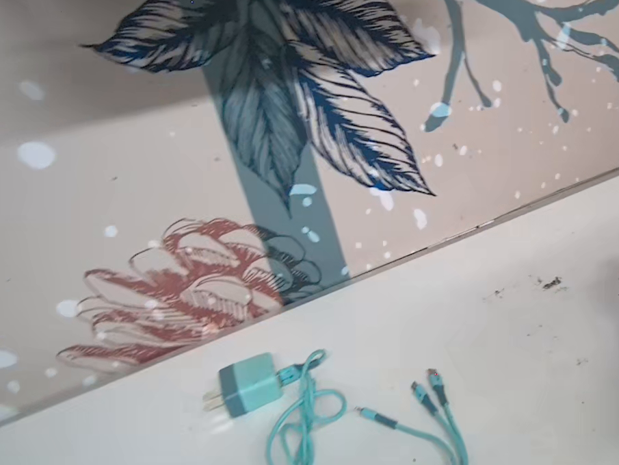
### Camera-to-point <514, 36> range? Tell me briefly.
From the viewpoint of this photo, point <514, 36> is 55.7 centimeters away.

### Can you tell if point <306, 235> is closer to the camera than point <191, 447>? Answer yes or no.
No

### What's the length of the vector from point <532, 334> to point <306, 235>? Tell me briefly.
The distance of point <532, 334> from point <306, 235> is about 28.7 centimeters.

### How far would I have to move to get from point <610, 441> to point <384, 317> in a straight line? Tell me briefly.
The segment joining point <610, 441> and point <384, 317> has a length of 25.1 centimeters.

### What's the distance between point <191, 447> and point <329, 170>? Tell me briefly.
The estimated distance from point <329, 170> to point <191, 447> is 30.1 centimeters.

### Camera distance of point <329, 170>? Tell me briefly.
Point <329, 170> lies at roughly 56.2 centimeters from the camera.

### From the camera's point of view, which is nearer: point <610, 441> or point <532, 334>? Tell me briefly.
Between point <532, 334> and point <610, 441>, the nearer to the camera turns out to be point <610, 441>.

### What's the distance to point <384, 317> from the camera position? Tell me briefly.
Point <384, 317> has a depth from the camera of 49.1 centimeters.

